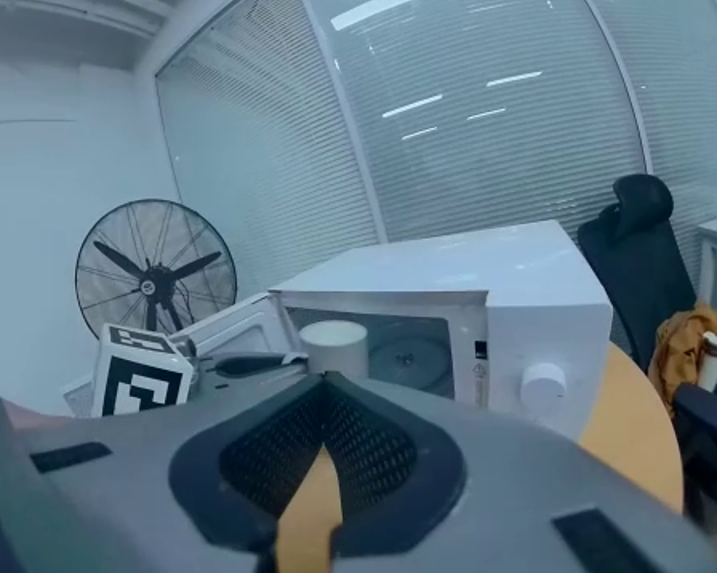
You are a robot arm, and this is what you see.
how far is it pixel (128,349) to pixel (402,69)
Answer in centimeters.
Taking depth into account, pixel (128,349) and pixel (402,69) are 102 centimeters apart.

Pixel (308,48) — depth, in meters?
Along the camera's viewing axis, pixel (308,48) is 0.69 meters out.

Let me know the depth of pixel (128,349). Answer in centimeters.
The camera sees pixel (128,349) at a depth of 12 centimeters.

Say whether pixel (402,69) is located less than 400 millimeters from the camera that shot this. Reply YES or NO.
NO.

